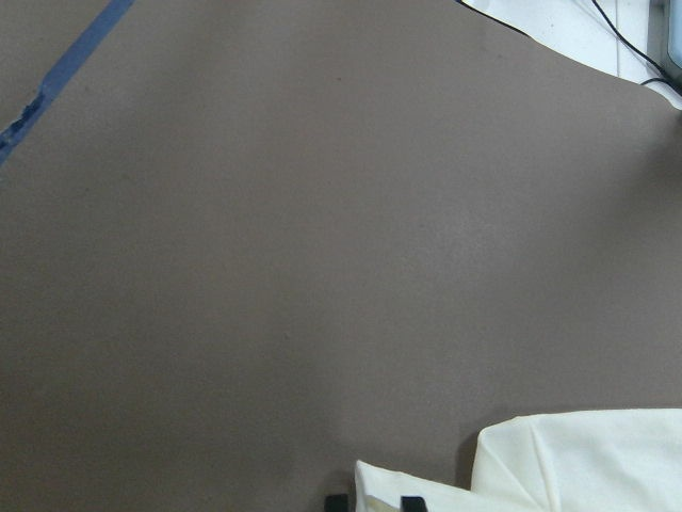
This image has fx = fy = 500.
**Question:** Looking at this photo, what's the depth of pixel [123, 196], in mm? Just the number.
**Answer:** 215

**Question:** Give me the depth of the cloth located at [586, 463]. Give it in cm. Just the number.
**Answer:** 22.3

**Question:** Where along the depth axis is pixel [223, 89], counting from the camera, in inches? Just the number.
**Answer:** 10.1

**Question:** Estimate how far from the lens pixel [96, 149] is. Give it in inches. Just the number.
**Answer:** 8.7

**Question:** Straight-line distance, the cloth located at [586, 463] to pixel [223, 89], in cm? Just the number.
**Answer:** 25.1

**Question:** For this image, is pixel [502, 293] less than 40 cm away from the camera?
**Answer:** yes

